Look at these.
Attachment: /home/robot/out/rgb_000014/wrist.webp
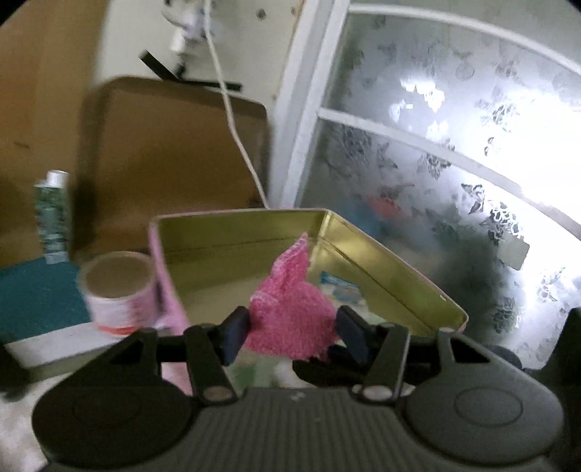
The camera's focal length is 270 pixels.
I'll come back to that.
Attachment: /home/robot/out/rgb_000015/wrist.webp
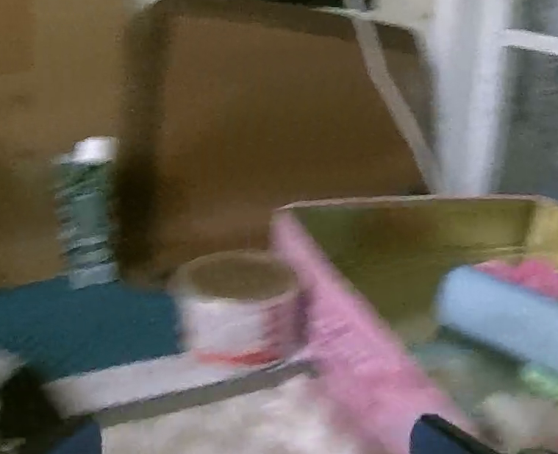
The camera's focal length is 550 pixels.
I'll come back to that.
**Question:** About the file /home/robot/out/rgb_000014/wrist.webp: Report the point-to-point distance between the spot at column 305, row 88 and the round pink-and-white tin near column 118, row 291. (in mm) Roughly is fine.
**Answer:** 545

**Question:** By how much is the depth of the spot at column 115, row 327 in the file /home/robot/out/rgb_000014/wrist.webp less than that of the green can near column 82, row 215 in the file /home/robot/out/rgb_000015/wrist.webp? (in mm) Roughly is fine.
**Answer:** 254

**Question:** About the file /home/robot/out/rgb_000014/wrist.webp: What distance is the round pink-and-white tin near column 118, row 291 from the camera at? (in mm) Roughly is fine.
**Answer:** 204

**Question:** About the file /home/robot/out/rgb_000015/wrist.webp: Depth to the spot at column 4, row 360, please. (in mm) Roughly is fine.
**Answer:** 330

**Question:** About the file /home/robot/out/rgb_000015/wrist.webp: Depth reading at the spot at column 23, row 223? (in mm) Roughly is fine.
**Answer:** 496

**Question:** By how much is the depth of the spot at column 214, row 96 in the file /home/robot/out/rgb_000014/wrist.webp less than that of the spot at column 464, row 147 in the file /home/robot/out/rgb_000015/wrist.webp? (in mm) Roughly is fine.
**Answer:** 320

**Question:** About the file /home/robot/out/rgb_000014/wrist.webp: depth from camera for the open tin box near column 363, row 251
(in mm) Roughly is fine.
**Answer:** 420

